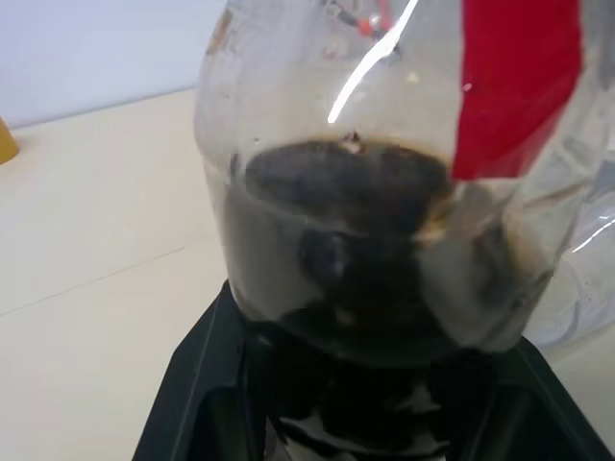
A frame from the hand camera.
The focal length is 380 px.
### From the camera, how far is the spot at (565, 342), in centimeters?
Its depth is about 17.3 cm.

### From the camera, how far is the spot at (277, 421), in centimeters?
Its depth is about 6.9 cm.

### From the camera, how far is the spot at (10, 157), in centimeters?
Its depth is about 44.5 cm.

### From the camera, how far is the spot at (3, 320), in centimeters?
Its depth is about 23.1 cm.

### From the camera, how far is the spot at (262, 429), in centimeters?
Its depth is about 6.8 cm.

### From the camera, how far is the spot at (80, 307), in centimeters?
Its depth is about 23.1 cm.

